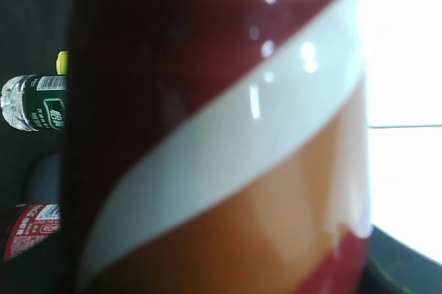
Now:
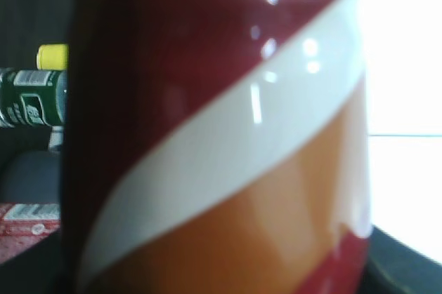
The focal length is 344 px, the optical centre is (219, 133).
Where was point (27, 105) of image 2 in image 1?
[50, 109]
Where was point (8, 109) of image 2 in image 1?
[32, 114]
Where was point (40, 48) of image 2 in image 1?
[59, 53]
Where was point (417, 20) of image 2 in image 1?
[433, 8]
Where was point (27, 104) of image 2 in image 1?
[50, 109]
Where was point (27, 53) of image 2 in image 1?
[48, 59]
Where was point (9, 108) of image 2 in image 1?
[33, 113]
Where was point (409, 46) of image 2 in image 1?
[426, 35]
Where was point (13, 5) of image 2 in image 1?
[32, 13]
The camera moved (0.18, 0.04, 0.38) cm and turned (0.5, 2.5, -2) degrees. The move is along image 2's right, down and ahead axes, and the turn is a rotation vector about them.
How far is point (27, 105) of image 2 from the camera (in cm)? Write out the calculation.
Match in image 1: (50, 109)
Lens distortion: small
Corrected for the turn = (50, 109) rotated by (-0.5, -2.5, 2) degrees = (32, 105)
Disparity in x = 32 − 27 = 5 px, too small to triangulate
Estimated depth ≈ 27.7 cm
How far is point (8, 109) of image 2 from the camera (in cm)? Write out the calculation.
Match in image 1: (32, 114)
Lens distortion: small
Corrected for the turn = (32, 114) rotated by (-0.5, -2.5, 2) degrees = (13, 110)
Disparity in x = 13 − 8 = 5 px, too small to triangulate
Estimated depth ≈ 28.2 cm
